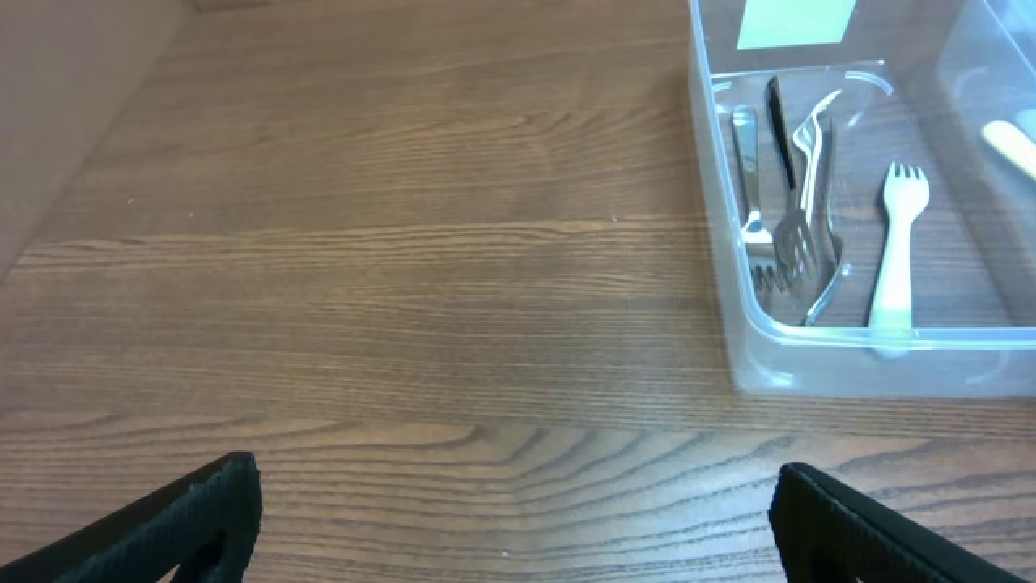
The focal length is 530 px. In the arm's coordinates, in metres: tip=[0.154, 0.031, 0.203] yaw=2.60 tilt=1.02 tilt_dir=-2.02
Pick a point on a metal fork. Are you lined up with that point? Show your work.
Metal fork: at (768, 276)
Going straight down, the gripper lands at: (575, 573)
Gap right in the image ≈ 0.134 m
Gap up in the image ≈ 0.174 m
Image right, in the arm's axes = (cos(yaw), sin(yaw)) = (cos(2.60), sin(2.60)) = (-0.857, 0.516)
Image up, in the arm's axes = (-sin(yaw), cos(yaw)) = (-0.516, -0.857)
Move = gap right * image right + gap up * image up = 0.134 * (-0.857, 0.516) + 0.174 * (-0.516, -0.857) = (-0.205, -0.080) m
Goal = tip + move = (0.154, 0.031) + (-0.205, -0.080) = (-0.051, -0.049) m
Distance to move = sqrt((-0.205)^2 + (-0.080)^2) = 0.220 m
Lined up (within 0.02 m)? 0.220 >= 0.02, so no
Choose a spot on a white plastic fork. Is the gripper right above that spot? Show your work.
White plastic fork: at (904, 196)
Going straight down, the gripper lands at: (575, 573)
Gap right in the image ≈ 0.233 m
Gap up in the image ≈ 0.224 m
Image right, in the arm's axes = (cos(yaw), sin(yaw)) = (cos(2.60), sin(2.60)) = (-0.857, 0.516)
Image up, in the arm's axes = (-sin(yaw), cos(yaw)) = (-0.516, -0.857)
Move = gap right * image right + gap up * image up = 0.233 * (-0.857, 0.516) + 0.224 * (-0.516, -0.857) = (-0.315, -0.072) m
Goal = tip + move = (0.154, 0.031) + (-0.315, -0.072) = (-0.161, -0.041) m
Distance to move = sqrt((-0.315)^2 + (-0.072)^2) = 0.323 m
Lined up (within 0.02 m)? 0.323 >= 0.02, so no
